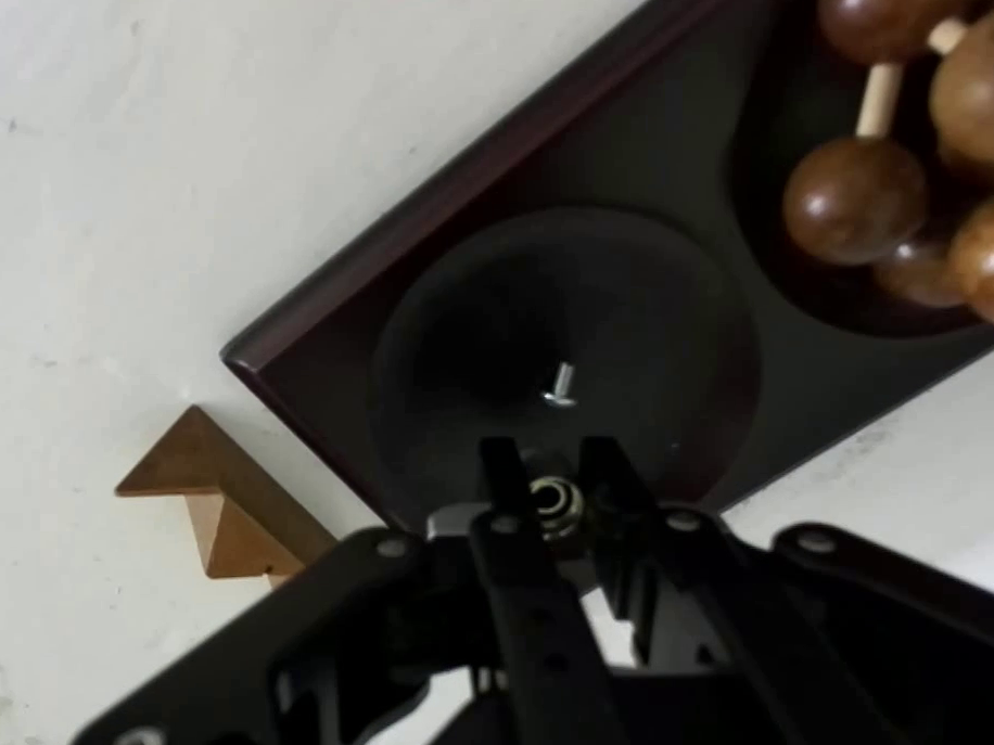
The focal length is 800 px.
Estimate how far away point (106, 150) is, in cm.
16.8
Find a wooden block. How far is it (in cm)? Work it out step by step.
Location: (257, 531)
Edge pixels: (197, 542), (265, 472)
Apparent size = sqrt((265 - 197)^2 + (542 - 472)^2) = 98 px
True size: about 2.4 cm
Depth = focal length * true size / apparent size = 800 * 2.4 / 98 = 19.6 cm
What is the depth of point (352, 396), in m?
0.185
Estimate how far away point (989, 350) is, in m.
0.185
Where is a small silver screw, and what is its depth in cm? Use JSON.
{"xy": [557, 396], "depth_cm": 18.7}
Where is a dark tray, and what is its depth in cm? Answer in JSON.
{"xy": [667, 132], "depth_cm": 15.9}
